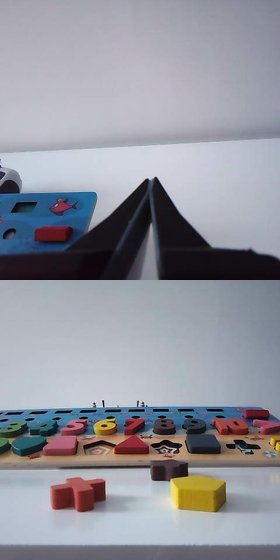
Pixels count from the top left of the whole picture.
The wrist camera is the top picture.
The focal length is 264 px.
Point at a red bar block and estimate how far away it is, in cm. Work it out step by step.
Location: (53, 233)
Endpoints: (34, 233), (71, 233)
Size in pixels = 71 - 34 = 37 px
True size ≈ 3.5 cm
Depth = focal length * true size / size in pixels = 264 * 3.5 / 37 = 25.0 cm
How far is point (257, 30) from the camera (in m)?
0.501
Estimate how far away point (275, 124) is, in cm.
57.4
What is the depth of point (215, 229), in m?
0.346
